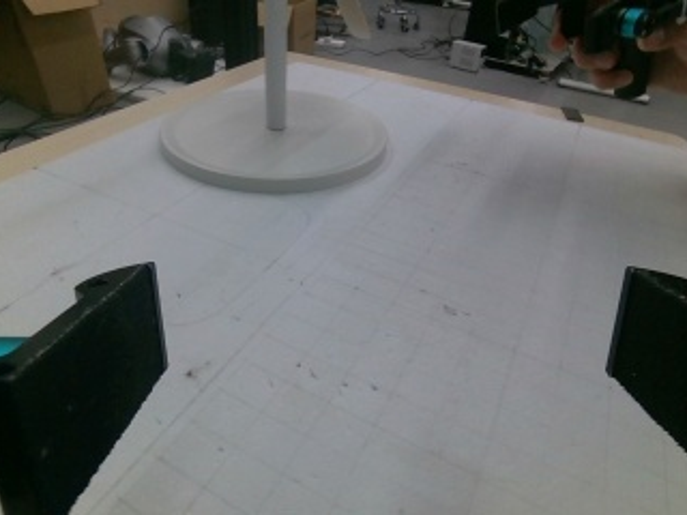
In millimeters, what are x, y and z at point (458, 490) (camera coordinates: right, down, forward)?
(47, 95, 190)

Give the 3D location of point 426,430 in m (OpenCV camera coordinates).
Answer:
(0.038, 0.078, 0.211)

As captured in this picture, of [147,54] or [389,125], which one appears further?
[147,54]

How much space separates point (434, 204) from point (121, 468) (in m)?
0.280

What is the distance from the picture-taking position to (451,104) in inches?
22.71

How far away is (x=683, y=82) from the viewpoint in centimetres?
37.8

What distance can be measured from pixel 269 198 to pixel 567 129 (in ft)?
1.237

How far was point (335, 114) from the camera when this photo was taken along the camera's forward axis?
1.567 feet

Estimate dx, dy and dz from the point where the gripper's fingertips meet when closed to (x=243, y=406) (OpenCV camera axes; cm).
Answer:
(-5.4, 6.1, 10.0)

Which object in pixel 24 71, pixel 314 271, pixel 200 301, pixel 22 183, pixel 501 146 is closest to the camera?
pixel 200 301

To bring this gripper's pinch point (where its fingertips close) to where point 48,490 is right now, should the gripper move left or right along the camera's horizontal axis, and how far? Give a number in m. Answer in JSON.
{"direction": "left", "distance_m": 0.047}

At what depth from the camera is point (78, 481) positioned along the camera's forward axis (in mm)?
66

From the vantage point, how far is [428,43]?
3.297 m

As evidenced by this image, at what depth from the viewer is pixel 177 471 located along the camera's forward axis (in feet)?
0.612

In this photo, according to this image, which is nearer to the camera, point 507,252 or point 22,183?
point 507,252

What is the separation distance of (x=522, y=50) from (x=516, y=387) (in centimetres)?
316.2

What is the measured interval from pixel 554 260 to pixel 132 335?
1.014 ft

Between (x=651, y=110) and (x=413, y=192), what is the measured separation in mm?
2913

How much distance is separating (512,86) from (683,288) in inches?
118.48

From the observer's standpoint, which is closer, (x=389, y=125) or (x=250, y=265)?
(x=250, y=265)

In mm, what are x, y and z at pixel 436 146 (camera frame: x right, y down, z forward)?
(93, -110, 464)

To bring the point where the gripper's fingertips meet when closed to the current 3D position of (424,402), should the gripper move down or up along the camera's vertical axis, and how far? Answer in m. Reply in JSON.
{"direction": "down", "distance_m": 0.062}

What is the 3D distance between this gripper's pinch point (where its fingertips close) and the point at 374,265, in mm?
192

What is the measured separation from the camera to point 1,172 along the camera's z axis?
362mm

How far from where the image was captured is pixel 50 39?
1.777 metres

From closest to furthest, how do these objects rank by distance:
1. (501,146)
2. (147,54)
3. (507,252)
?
(507,252) → (501,146) → (147,54)

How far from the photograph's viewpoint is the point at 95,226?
0.315 m
